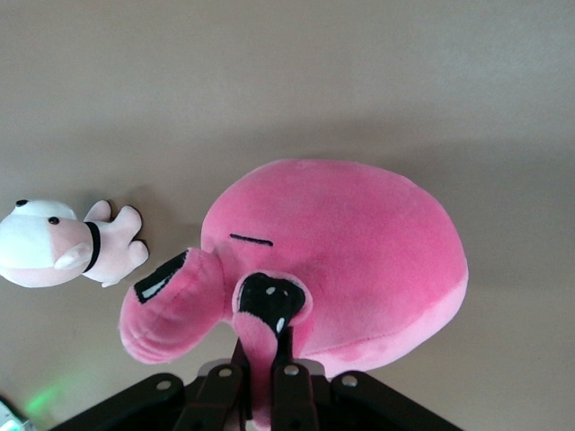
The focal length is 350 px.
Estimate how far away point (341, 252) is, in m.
0.186
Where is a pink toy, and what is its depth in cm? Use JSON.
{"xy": [338, 251], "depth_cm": 18.6}
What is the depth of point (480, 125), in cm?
33.7
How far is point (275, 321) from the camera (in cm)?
13.6
